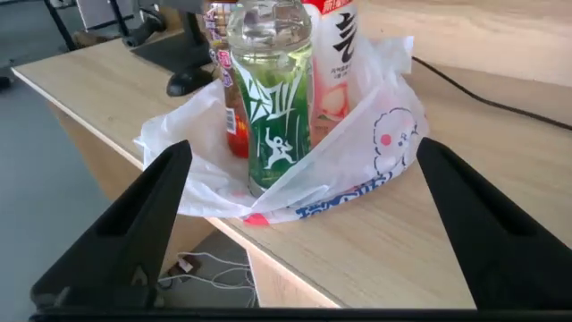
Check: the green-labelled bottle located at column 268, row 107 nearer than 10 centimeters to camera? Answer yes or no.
no
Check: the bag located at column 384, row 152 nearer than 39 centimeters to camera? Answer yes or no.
yes
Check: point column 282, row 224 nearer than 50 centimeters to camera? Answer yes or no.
yes
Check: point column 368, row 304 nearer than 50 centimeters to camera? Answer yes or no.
yes
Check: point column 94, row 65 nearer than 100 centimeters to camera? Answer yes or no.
yes
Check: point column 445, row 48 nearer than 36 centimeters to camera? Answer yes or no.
no
